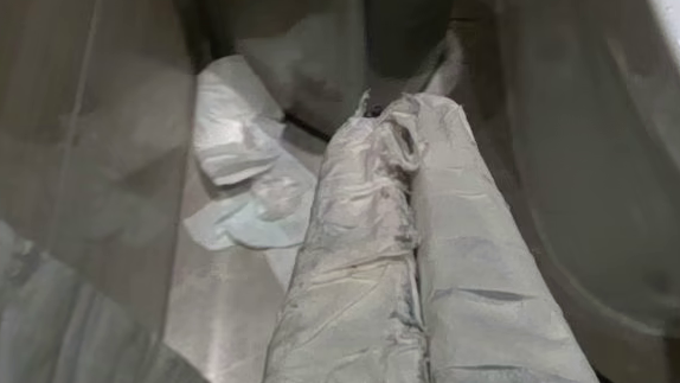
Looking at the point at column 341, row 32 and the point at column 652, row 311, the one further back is the point at column 652, row 311.
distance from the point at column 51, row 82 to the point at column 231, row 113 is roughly 31.3cm
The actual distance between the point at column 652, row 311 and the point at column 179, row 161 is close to 44.8cm.
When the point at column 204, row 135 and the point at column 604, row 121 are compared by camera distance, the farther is the point at column 204, row 135.
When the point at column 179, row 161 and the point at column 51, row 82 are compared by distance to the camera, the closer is the point at column 51, row 82.
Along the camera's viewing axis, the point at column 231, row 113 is 74.9cm out.
